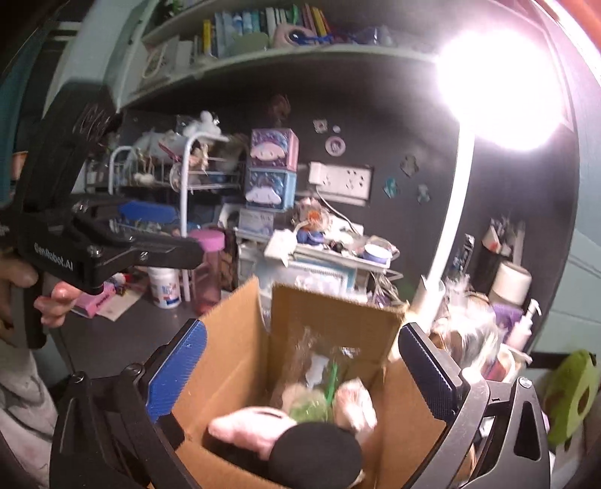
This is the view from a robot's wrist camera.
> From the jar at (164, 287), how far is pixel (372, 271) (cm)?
41.2
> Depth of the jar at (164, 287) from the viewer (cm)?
41.8
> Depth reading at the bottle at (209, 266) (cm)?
40.2
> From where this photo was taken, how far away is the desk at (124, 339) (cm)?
31.5
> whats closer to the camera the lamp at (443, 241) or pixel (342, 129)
lamp at (443, 241)
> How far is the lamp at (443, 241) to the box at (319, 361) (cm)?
31.0
